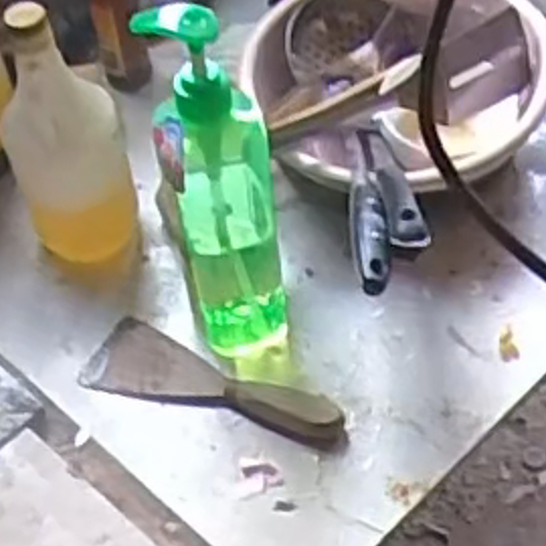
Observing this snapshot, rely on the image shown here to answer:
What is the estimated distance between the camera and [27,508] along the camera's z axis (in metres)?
0.48

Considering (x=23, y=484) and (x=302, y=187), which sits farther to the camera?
(x=302, y=187)

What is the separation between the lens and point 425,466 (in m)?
0.74

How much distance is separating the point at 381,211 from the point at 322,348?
0.12m

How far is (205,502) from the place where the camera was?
2.428 ft

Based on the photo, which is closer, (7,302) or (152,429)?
(152,429)

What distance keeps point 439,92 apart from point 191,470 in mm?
347

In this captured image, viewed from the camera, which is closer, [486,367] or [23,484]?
[23,484]

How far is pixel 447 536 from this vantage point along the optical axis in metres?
1.18

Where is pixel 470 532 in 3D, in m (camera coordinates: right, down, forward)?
(0.210, 0.276, 1.181)

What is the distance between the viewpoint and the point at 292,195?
36.51 inches

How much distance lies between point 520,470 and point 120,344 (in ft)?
1.82

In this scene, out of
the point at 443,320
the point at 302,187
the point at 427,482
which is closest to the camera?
the point at 427,482

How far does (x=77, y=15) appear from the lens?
1.08 meters

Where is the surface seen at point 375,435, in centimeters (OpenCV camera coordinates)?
(7.0, 11.2, 76.9)

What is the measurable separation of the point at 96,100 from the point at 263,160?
144mm

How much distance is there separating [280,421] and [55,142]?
0.844 feet

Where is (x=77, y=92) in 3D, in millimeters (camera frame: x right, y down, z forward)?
(-138, -127, 796)

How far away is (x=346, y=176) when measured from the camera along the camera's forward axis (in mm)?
842

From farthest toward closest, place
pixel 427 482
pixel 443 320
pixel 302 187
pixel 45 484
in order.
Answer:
pixel 302 187
pixel 443 320
pixel 427 482
pixel 45 484

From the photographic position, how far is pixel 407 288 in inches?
32.74

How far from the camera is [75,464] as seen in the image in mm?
502

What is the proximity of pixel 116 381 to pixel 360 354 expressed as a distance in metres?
0.18
